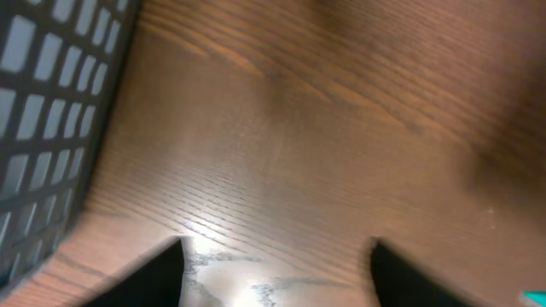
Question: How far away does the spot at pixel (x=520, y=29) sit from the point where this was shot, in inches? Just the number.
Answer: 12.1

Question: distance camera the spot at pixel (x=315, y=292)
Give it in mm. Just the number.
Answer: 303

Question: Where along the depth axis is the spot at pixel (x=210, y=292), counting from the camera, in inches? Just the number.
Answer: 11.6

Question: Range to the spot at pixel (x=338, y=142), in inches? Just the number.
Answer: 11.7

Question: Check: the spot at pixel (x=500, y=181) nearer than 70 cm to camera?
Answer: yes

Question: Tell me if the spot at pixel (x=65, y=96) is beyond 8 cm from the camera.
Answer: yes

